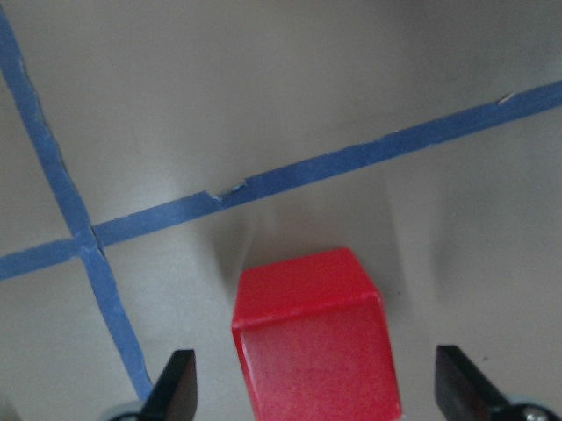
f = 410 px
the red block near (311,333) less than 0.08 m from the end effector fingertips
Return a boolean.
true
